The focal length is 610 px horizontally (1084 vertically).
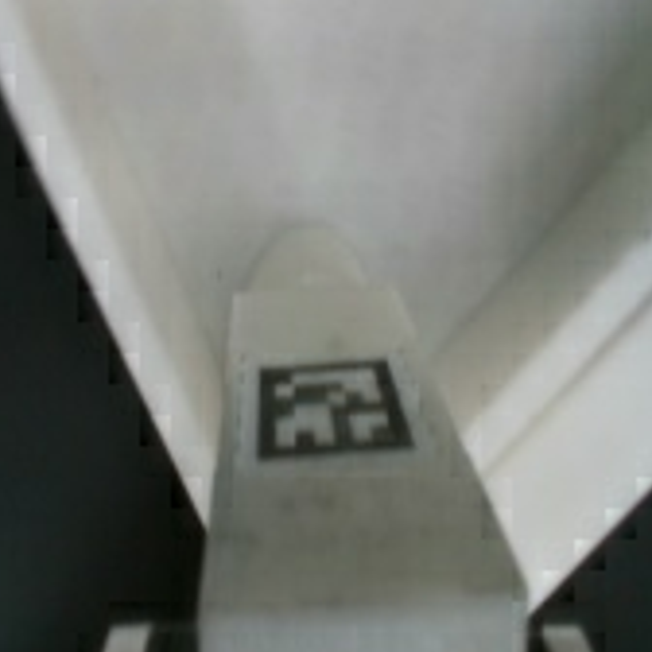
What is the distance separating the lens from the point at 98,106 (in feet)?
0.42

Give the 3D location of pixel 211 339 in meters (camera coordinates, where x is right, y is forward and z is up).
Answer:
(-0.027, 0.143, -0.002)

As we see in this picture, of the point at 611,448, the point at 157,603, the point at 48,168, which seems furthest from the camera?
the point at 157,603

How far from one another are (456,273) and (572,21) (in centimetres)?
3.9

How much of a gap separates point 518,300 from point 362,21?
49mm

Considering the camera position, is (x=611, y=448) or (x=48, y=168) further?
(x=611, y=448)

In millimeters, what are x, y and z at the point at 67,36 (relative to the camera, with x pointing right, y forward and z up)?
(-52, 123, 33)

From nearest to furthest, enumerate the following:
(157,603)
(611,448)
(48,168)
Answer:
(48,168) < (611,448) < (157,603)

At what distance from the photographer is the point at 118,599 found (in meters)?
0.15

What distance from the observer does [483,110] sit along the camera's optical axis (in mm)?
140

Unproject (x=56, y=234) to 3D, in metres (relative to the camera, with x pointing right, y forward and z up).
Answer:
(-0.061, 0.137, 0.012)

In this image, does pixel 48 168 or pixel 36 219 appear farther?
pixel 36 219

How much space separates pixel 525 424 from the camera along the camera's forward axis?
125mm

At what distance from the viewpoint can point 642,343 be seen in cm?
12.4

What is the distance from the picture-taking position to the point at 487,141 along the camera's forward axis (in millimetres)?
141

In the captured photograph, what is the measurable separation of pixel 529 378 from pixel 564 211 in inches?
1.33

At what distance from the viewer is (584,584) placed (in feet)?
0.54

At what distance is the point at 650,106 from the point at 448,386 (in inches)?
2.29

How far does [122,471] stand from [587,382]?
0.346ft

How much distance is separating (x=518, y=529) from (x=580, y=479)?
0.54 inches

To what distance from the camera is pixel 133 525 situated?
151mm

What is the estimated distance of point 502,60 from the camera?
138 millimetres

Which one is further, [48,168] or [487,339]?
[487,339]
